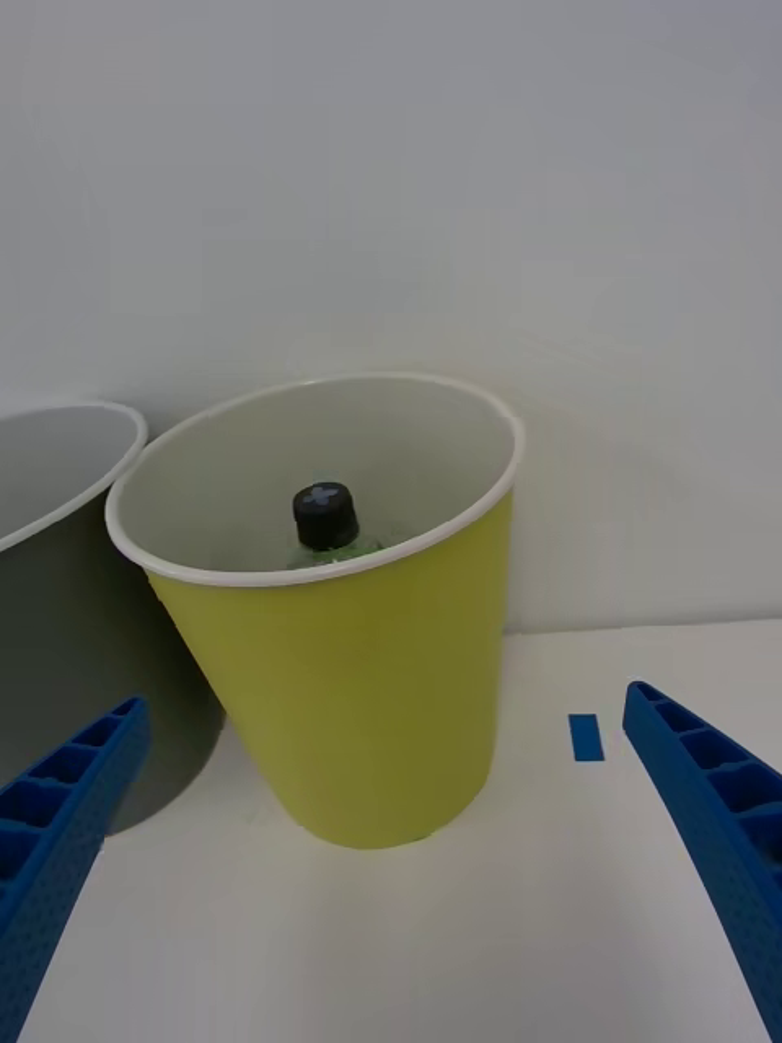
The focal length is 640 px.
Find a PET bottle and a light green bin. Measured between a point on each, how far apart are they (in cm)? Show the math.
PET bottle: at (325, 525), depth: about 30.1 cm
Light green bin: at (351, 685), depth: about 28.4 cm
Difference across the image: about 7.2 cm
Depth difference = 30.1 - 28.4 = 1.7 cm
Total distance = sqrt(difference across the image^2 + depth difference^2) = sqrt(7.2^2 + 1.7^2) = 7.4 cm
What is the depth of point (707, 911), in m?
0.329
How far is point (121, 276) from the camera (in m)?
0.387
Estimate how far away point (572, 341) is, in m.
0.390
